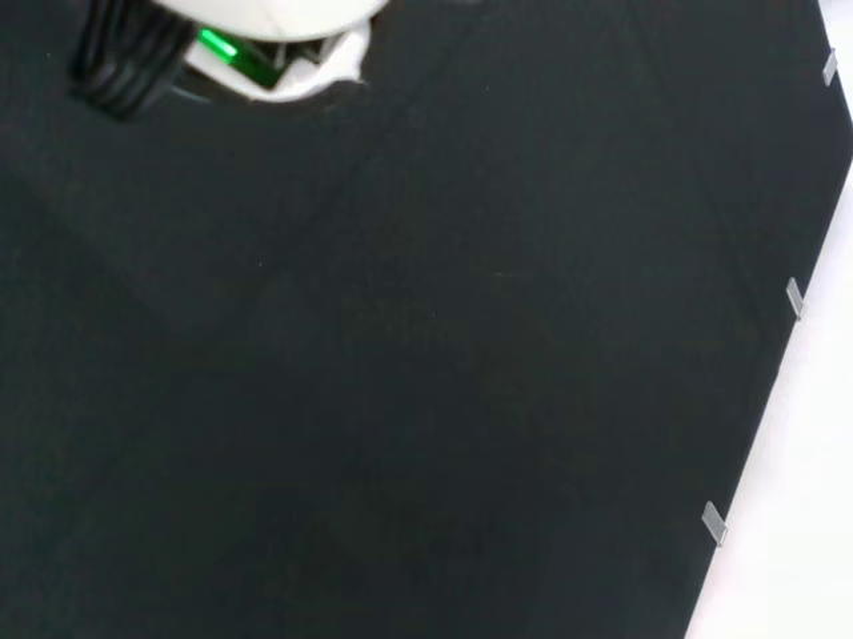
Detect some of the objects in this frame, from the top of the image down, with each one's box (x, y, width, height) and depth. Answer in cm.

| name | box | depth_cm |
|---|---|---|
| gray tape piece | [822, 48, 16, 39] | 89.1 |
| gray tape piece | [786, 277, 19, 44] | 83.4 |
| gray tape piece | [702, 502, 26, 45] | 71.1 |

